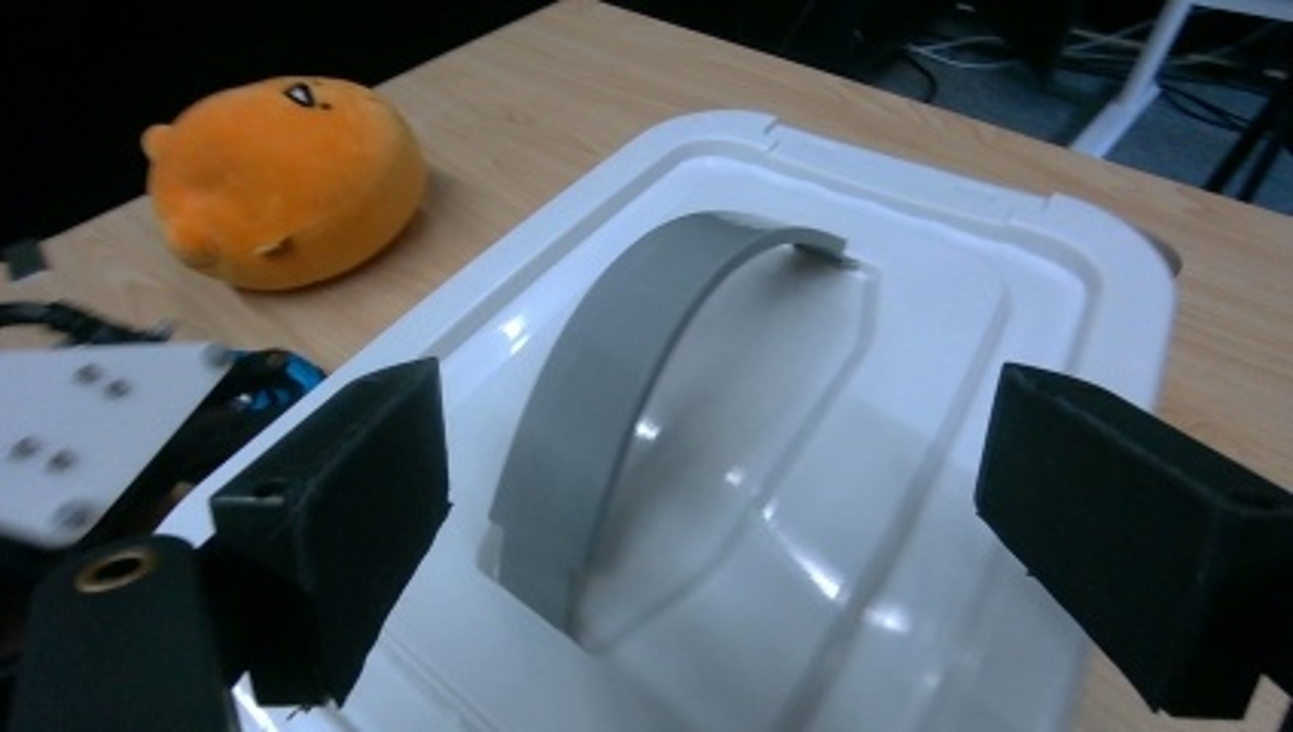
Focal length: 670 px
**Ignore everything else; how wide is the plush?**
14.0 centimeters

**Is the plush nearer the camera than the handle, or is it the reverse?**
the handle

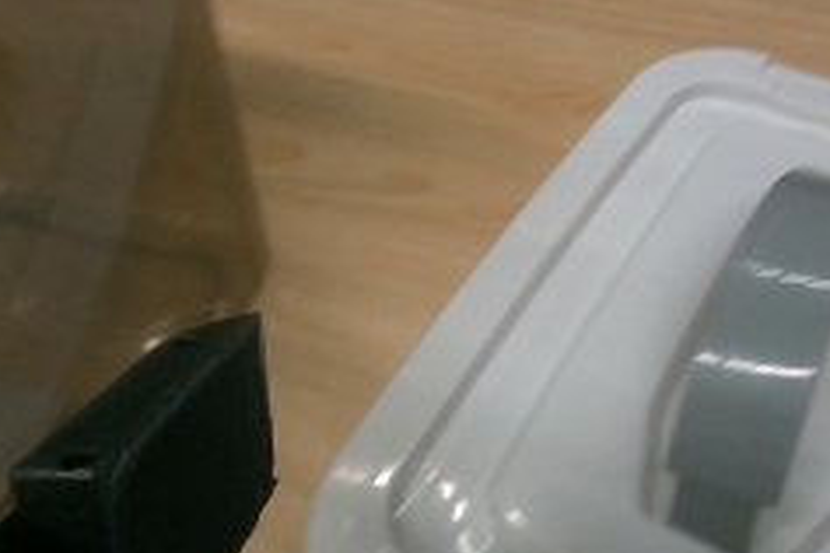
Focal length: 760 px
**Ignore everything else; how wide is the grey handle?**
2.6 centimeters

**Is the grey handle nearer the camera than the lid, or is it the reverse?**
the grey handle

